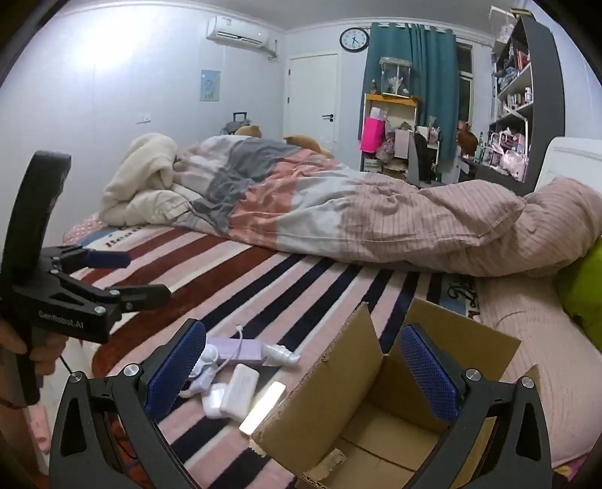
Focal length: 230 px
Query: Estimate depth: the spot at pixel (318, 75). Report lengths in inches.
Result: 97.9 inches
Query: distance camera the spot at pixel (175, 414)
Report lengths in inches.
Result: 8.7 inches
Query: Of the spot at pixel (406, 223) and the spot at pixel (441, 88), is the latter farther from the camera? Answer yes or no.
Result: yes
